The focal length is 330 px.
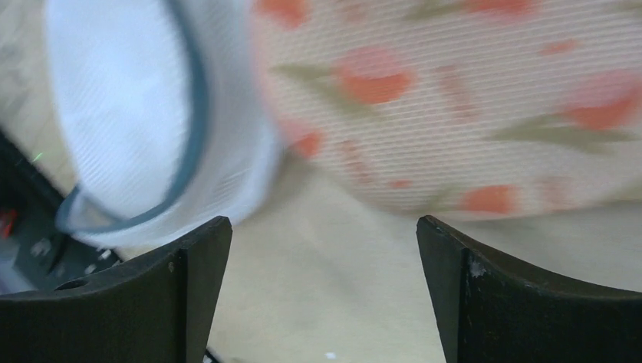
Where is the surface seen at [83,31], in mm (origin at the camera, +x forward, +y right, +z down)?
(199, -142, -90)

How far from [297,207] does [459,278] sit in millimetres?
124

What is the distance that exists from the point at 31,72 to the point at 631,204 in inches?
16.25

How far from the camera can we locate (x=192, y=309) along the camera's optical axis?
106 mm

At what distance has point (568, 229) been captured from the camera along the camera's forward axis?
0.156 m

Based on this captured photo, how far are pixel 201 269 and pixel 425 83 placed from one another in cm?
10.5

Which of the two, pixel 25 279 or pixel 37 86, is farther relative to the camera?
pixel 25 279

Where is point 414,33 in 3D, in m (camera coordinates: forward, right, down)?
(0.121, 0.034, -0.055)

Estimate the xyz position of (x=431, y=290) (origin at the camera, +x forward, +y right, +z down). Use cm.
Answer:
(13.1, 4.4, 4.4)

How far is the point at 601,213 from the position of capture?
0.491 ft

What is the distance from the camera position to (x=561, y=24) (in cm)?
10.9

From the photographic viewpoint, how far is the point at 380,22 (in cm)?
12.4

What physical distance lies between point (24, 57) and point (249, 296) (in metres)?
0.268

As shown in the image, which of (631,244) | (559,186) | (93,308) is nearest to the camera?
(93,308)

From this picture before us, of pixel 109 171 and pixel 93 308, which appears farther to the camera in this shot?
pixel 109 171

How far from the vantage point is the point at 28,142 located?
0.993 feet

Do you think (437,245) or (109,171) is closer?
(437,245)

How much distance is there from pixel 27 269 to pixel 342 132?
0.382m

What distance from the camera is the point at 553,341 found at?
60 mm

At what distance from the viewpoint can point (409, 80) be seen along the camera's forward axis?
0.126 metres

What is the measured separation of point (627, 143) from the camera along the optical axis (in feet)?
0.365

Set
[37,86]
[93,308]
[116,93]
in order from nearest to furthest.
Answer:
[93,308] → [116,93] → [37,86]

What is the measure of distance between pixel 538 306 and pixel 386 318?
158mm
